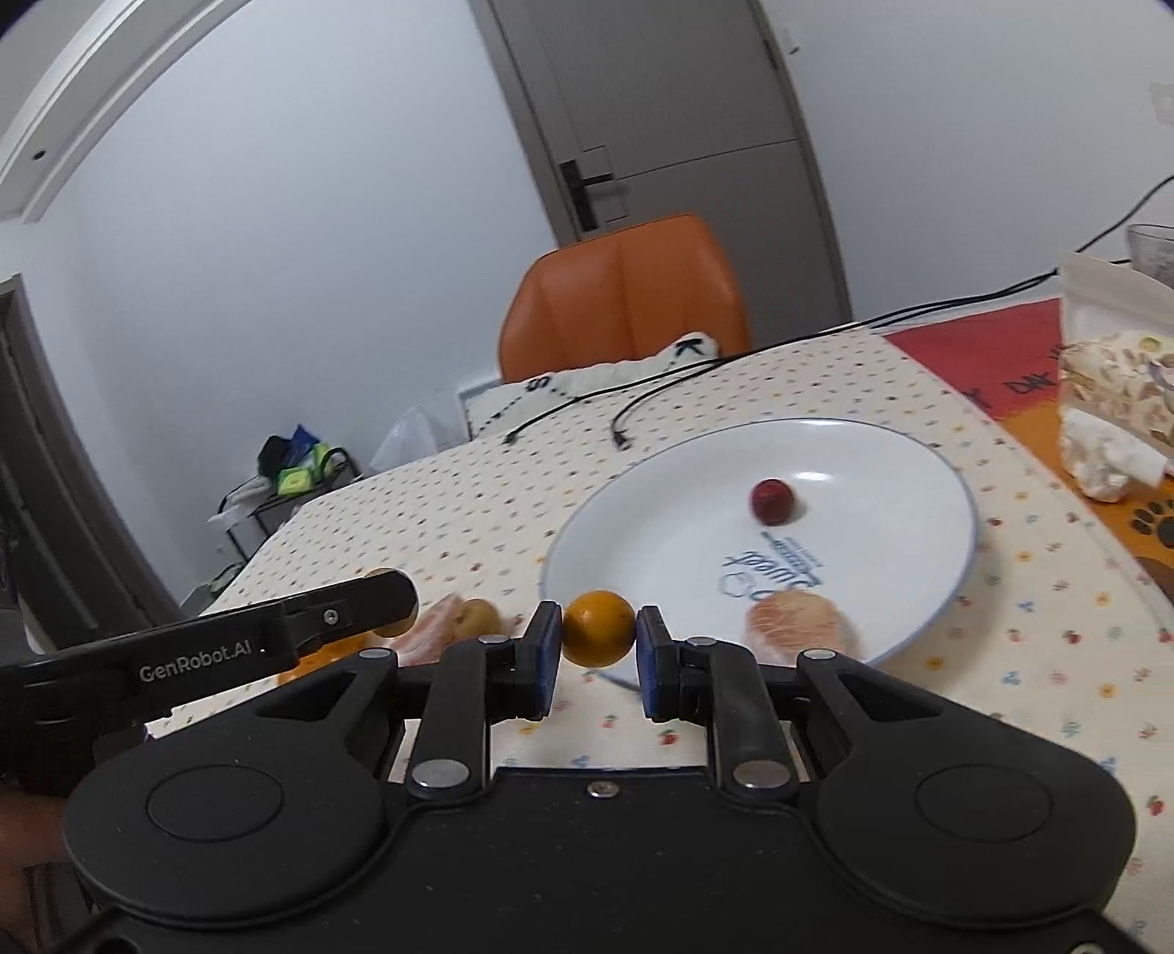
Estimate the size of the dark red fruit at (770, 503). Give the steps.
Physical span ≈ 2.5 cm
Edge pixels: (764, 524), (779, 479)
Apparent span = √((779 - 764)² + (524 - 479)²) = 47 px
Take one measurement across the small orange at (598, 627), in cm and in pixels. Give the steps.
Physical span ≈ 1.9 cm
Edge pixels: (598, 591), (598, 667)
Apparent span = 667 - 591 = 76 px
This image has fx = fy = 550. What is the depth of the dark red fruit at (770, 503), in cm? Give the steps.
Depth = focal length × physical span / apparent span = 550 × 2.5 / 47 = 29.3 cm
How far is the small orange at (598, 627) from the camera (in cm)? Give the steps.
Depth = focal length × physical span / apparent span = 550 × 1.9 / 76 = 13.8 cm
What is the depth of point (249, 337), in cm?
171.4
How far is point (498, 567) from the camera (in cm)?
35.6
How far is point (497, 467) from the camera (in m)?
0.516
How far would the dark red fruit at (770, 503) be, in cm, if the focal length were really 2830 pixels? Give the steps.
Depth = focal length × physical span / apparent span = 2830 × 2.5 / 47 = 150.5 cm
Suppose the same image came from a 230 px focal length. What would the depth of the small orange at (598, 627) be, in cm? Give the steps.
Depth = focal length × physical span / apparent span = 230 × 1.9 / 76 = 5.8 cm
